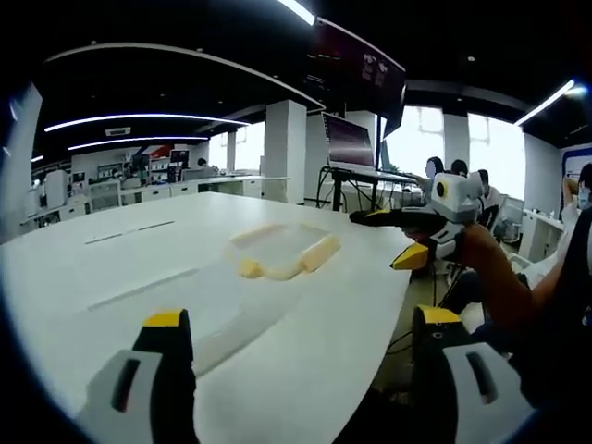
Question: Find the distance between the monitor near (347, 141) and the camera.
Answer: About 81.4 centimeters.

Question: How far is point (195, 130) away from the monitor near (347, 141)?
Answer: I get 644.0 centimeters.

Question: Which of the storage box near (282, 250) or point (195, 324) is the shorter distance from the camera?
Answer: Pretty sure it's point (195, 324).

